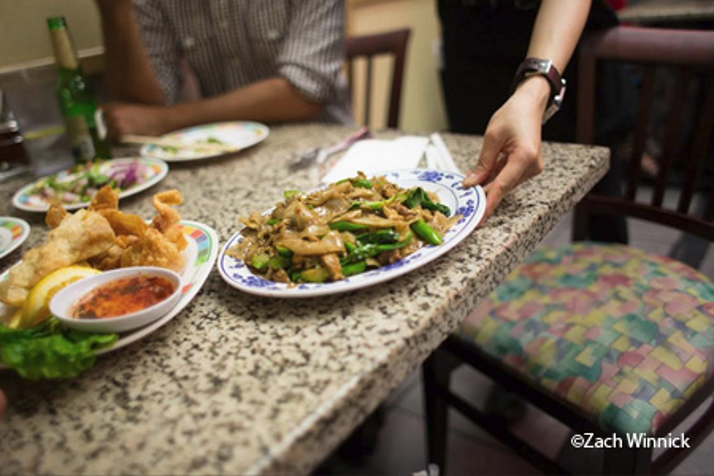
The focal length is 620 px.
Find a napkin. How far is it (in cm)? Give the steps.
Position in the image: (392, 156)
Edges: (322, 178), (448, 149)
Apparent size = sqrt((448 - 322)^2 + (178 - 149)^2) = 129 px
Physical size ≈ 16.4 cm
Depth = focal length * physical size / apparent size = 620 * 16.4 / 129 = 78.8 cm
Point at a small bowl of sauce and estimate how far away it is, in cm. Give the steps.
Position in the image: (118, 299)
Edges: (51, 311), (181, 286)
Apparent size = sqrt((181 - 51)^2 + (311 - 286)^2) = 132 px
Physical size ≈ 10.6 cm
Depth = focal length * physical size / apparent size = 620 * 10.6 / 132 = 49.8 cm
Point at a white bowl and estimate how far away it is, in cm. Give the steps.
Position in the image: (116, 322)
Edges: (49, 311), (180, 291)
Apparent size = sqrt((180 - 49)^2 + (311 - 291)^2) = 133 px
Physical size ≈ 10.3 cm
Depth = focal length * physical size / apparent size = 620 * 10.3 / 133 = 48.0 cm
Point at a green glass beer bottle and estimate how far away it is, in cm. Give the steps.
Position in the image: (76, 99)
Edges: (54, 16), (92, 159)
Apparent size = sqrt((92 - 54)^2 + (159 - 16)^2) = 148 px
Physical size ≈ 22.6 cm
Depth = focal length * physical size / apparent size = 620 * 22.6 / 148 = 94.7 cm
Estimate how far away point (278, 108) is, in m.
1.118
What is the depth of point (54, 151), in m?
1.068
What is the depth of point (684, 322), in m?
0.720
